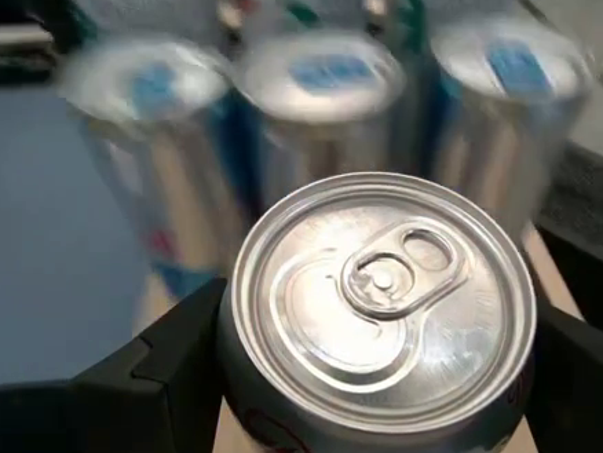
Straight-line range from the fingertips to the silver canned beverage @ x=380, y=311: 0.03 metres.
